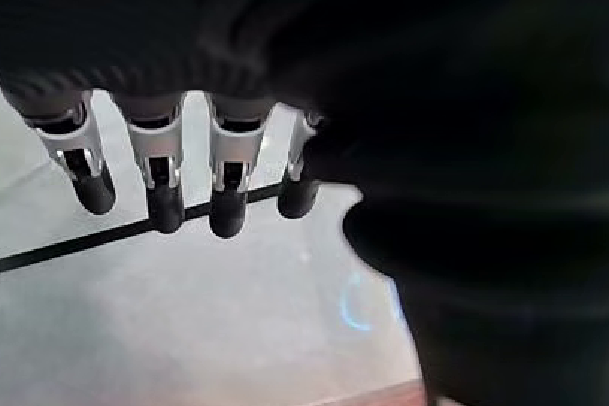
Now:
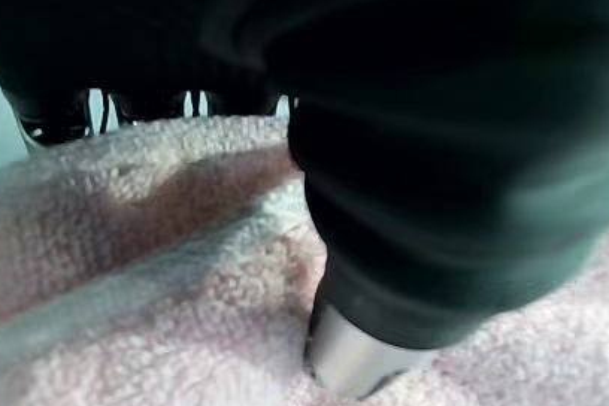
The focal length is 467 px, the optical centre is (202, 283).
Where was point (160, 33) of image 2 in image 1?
on the gripper
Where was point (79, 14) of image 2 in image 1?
on the gripper
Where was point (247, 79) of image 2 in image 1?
on the gripper
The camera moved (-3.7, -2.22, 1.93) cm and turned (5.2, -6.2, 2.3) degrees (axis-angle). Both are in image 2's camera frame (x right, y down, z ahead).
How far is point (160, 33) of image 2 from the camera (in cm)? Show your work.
In image 1: it moves with the camera, so can't triangulate
Estimated depth ≈ 6.7 cm
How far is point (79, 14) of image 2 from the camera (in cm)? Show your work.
In image 1: it moves with the camera, so can't triangulate
Estimated depth ≈ 6.7 cm
